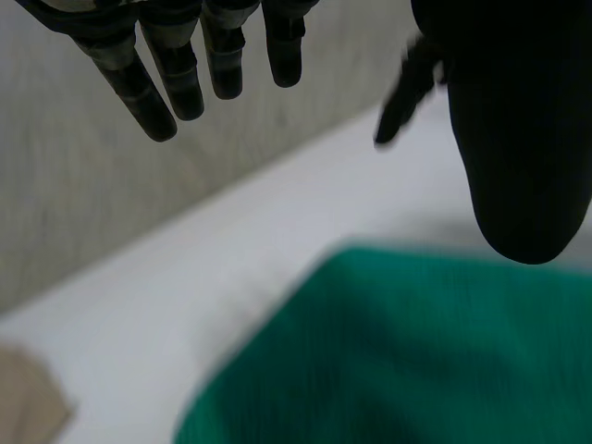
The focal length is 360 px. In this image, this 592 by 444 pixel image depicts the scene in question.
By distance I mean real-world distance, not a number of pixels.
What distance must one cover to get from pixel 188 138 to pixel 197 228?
163 millimetres

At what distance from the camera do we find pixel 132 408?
0.264m

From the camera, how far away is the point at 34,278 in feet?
1.806

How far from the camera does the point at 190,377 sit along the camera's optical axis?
0.895ft

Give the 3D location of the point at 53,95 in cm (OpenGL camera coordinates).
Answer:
(-34.2, 18.2, -50.5)

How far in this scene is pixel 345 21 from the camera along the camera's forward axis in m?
0.692

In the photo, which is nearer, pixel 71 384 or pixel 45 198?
pixel 71 384

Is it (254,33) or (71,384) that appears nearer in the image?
(71,384)

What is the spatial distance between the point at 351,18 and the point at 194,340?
2.160 feet

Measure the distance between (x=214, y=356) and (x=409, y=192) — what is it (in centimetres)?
26.0

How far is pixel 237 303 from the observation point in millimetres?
336

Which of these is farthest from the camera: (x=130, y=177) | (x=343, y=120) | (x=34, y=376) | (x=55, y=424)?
(x=343, y=120)

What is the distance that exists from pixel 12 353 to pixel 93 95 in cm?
35.9

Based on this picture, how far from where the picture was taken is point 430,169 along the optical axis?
1.405 ft

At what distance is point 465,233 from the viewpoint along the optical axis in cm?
31.0

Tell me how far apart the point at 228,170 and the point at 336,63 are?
0.300m

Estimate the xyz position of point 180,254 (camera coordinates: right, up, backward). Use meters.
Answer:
(-0.158, -0.040, -0.493)

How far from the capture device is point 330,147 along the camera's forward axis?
667 mm

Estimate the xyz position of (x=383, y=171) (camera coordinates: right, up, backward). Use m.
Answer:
(0.113, 0.070, -0.476)

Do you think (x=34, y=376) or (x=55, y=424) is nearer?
(x=55, y=424)

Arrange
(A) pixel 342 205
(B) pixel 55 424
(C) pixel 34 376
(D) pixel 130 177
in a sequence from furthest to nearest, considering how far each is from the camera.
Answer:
1. (D) pixel 130 177
2. (A) pixel 342 205
3. (C) pixel 34 376
4. (B) pixel 55 424

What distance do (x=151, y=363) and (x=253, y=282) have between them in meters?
0.114

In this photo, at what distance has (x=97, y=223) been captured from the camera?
22.60 inches
